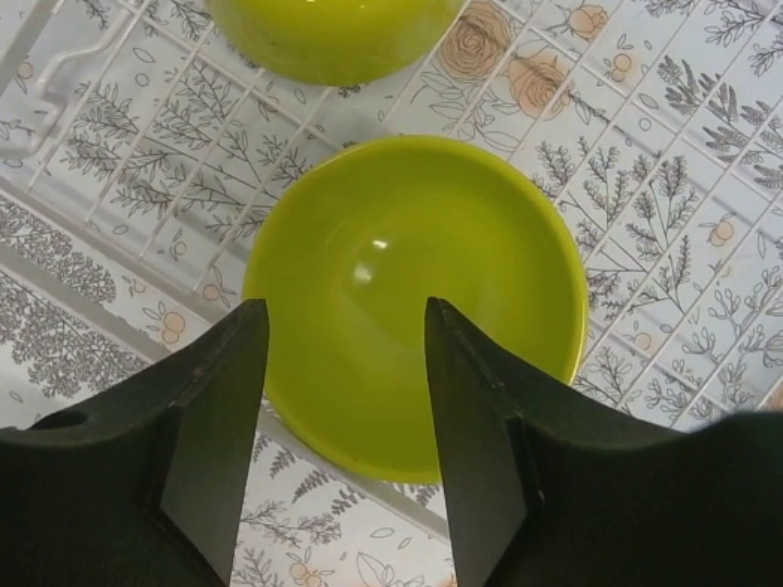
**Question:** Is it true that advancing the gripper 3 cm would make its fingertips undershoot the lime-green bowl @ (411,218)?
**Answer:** Yes

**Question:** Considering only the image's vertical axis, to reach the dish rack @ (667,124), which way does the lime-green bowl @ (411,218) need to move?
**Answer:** up

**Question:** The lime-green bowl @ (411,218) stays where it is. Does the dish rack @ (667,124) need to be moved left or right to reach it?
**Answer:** left

